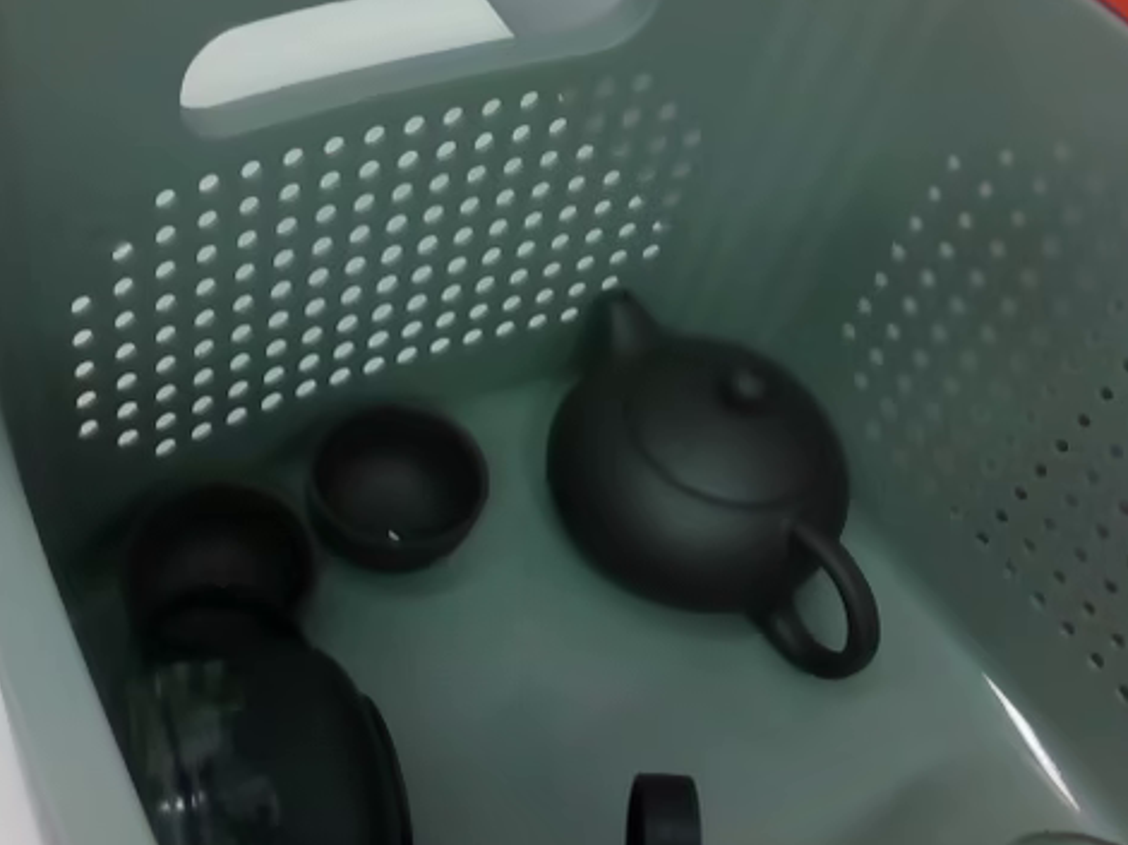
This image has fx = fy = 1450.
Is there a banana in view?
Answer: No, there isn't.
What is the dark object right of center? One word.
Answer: Teapot
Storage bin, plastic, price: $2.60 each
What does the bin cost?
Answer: $2.60 each
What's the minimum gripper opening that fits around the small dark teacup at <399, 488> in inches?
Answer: 1.8 in
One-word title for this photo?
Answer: Teaware
